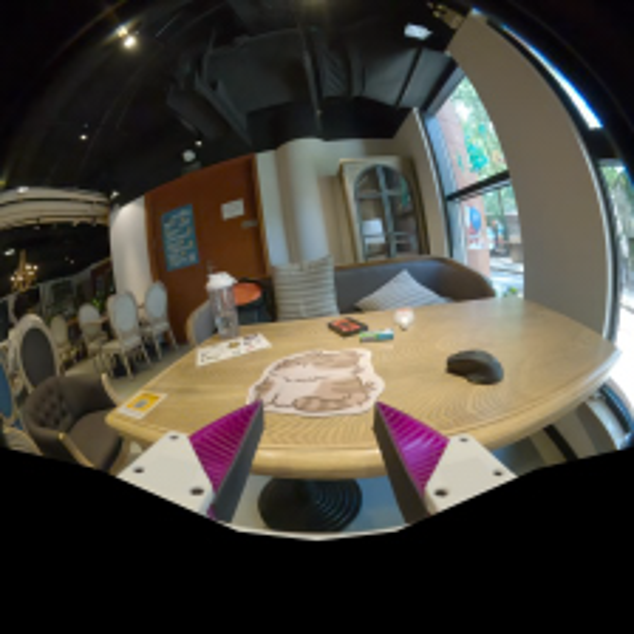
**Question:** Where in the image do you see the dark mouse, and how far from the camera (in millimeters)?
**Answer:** [474, 366], 358 millimeters

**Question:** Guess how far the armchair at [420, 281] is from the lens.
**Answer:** ~1661 millimeters

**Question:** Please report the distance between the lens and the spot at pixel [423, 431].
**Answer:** ~108 millimeters

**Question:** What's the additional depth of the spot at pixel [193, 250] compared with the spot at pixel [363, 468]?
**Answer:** ~2766 millimeters

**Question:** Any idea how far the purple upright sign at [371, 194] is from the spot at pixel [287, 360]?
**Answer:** not found

